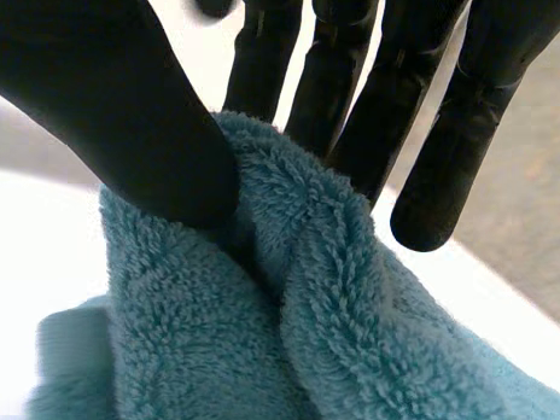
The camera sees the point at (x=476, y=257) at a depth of 69cm.
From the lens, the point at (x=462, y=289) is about 56cm away.
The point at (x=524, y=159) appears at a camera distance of 67cm.
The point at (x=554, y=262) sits 61cm from the camera.
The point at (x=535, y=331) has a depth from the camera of 54cm.
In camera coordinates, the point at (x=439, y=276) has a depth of 55cm.
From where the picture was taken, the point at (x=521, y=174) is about 67cm away.
